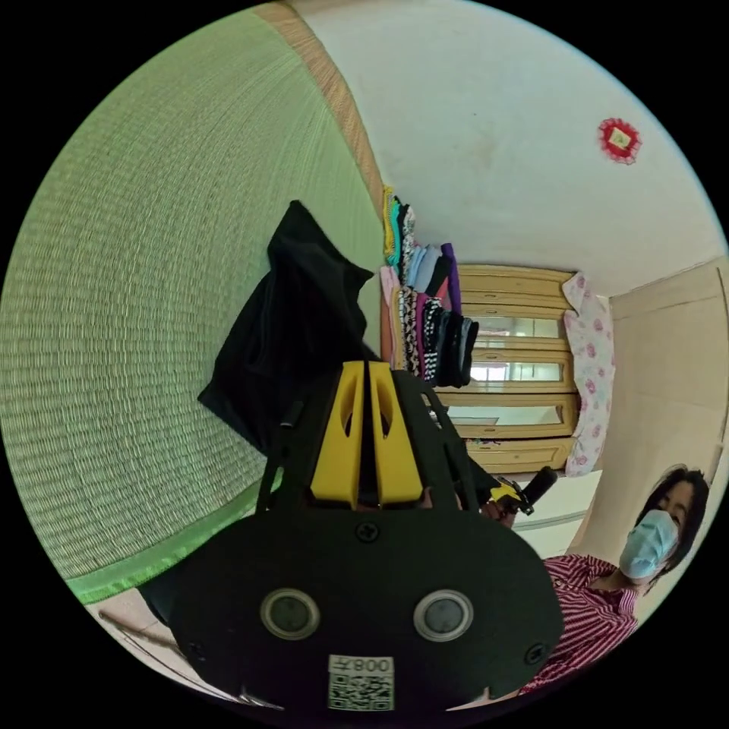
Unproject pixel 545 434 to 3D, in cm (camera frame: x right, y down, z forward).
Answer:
(148.3, 53.4, 138.6)

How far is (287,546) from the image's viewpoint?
0.042 metres

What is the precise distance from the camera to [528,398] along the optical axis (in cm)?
150.4

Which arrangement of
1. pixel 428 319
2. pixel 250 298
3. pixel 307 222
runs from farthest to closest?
1. pixel 428 319
2. pixel 307 222
3. pixel 250 298

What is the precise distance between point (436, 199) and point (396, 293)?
2.174 ft

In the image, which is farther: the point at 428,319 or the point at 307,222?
the point at 428,319

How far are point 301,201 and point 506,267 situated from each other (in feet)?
6.091

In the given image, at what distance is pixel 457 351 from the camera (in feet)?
3.825

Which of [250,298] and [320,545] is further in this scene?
[250,298]

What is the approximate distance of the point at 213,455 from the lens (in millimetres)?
160

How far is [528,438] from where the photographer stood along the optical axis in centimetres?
143.7

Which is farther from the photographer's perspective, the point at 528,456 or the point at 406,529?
the point at 528,456

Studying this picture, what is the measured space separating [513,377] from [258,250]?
191.2 centimetres

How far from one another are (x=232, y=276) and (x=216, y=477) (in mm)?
198

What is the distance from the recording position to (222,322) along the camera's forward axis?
0.172 meters

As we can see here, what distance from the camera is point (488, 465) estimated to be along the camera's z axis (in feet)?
5.179

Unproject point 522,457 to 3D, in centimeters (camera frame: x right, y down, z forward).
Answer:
(131.5, 73.9, 146.4)

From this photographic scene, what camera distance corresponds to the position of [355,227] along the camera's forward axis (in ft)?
1.659

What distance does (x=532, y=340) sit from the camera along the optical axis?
1.487 metres

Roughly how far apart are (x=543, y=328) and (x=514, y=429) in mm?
898

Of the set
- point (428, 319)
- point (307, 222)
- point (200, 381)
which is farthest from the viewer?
point (428, 319)

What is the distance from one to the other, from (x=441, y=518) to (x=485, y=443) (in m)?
1.837

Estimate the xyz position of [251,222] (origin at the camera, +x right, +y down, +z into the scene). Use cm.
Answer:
(-13.1, -16.5, 18.2)
